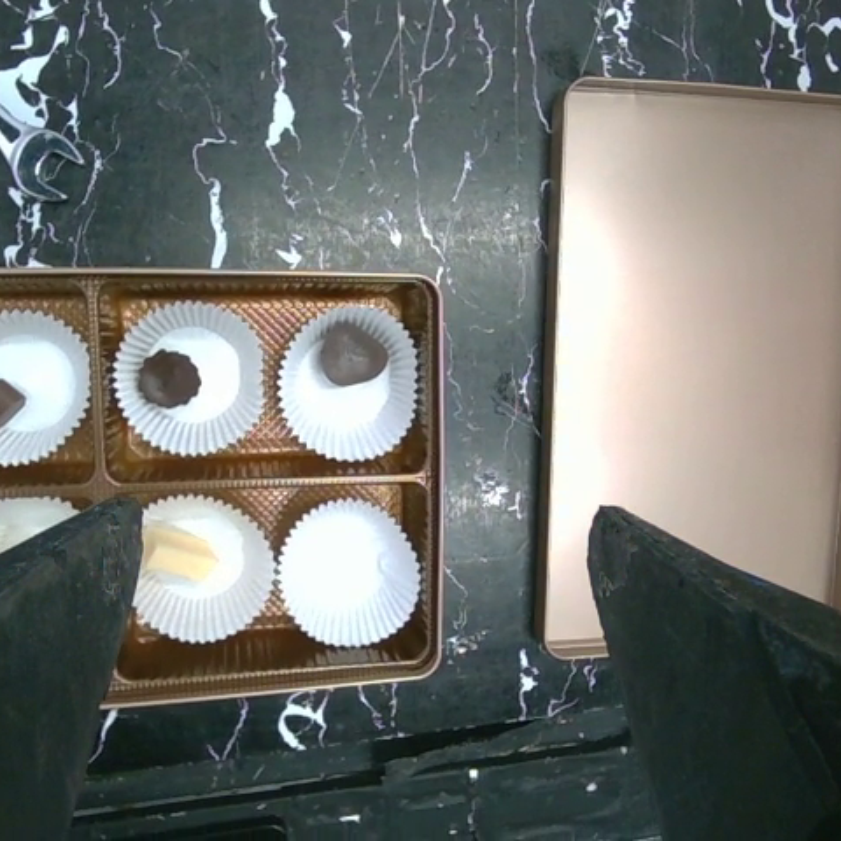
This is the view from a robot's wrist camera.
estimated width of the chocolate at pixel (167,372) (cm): 2.9
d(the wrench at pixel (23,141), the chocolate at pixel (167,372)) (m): 0.131
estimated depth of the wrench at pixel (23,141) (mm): 365
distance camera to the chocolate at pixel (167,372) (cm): 37.2
